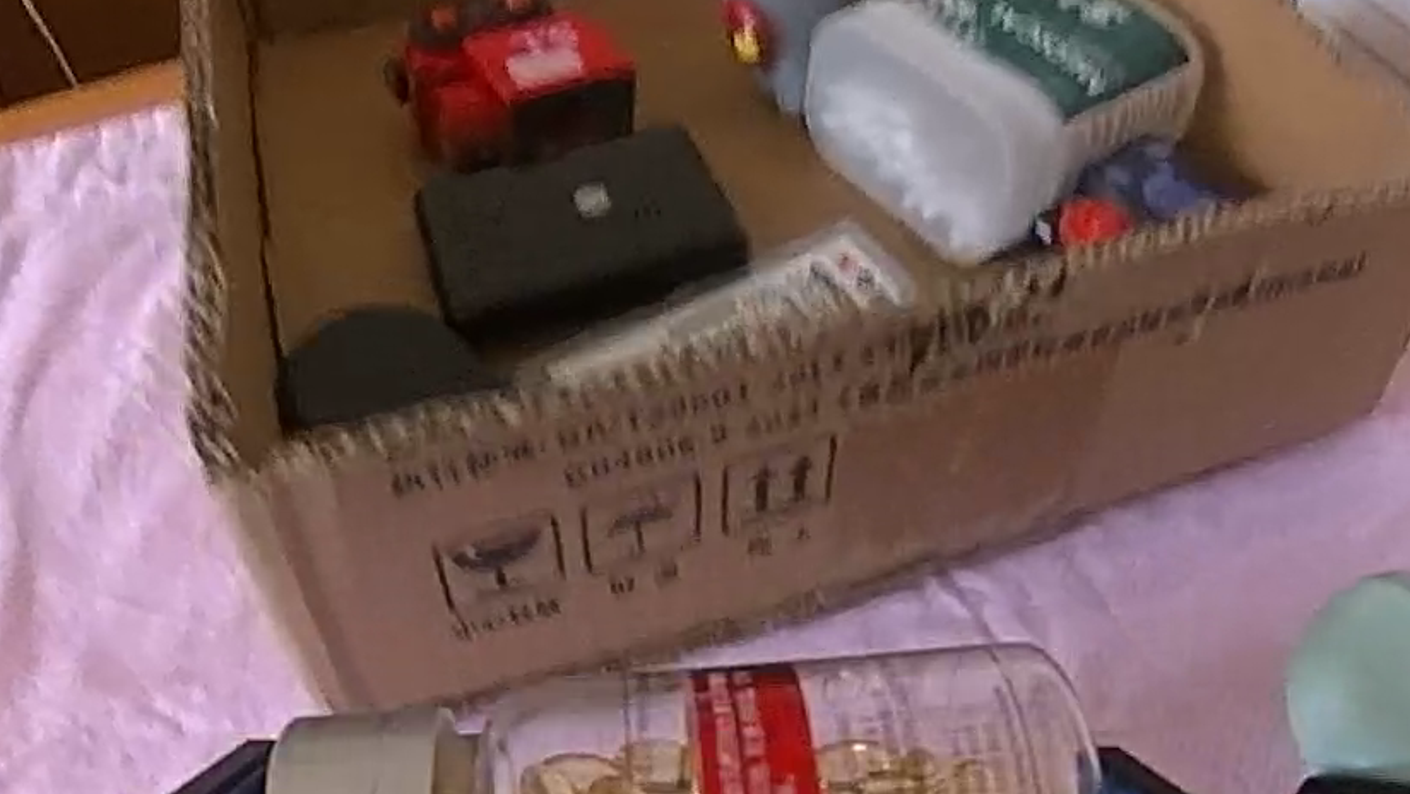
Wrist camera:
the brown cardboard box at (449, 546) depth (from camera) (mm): 194
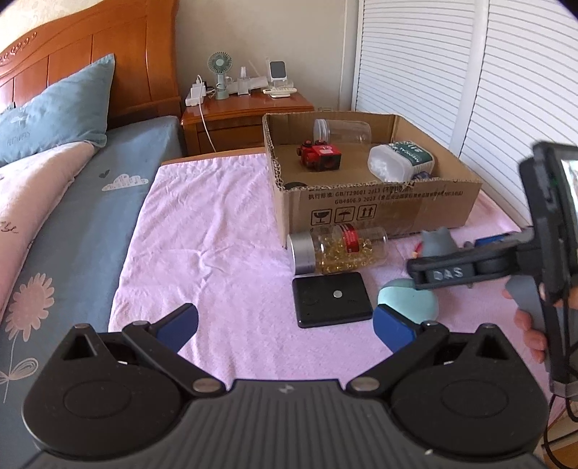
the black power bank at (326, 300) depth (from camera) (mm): 233
